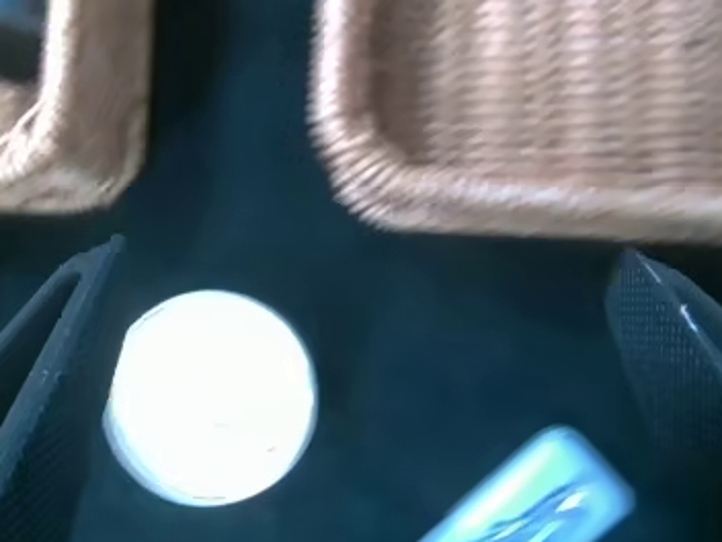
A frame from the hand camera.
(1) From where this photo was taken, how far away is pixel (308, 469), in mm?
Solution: 238 mm.
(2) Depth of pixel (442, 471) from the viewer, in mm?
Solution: 237 mm.
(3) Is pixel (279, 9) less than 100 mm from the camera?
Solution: No.
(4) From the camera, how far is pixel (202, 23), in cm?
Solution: 24.5 cm.
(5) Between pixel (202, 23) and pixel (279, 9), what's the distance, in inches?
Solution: 1.1 in.
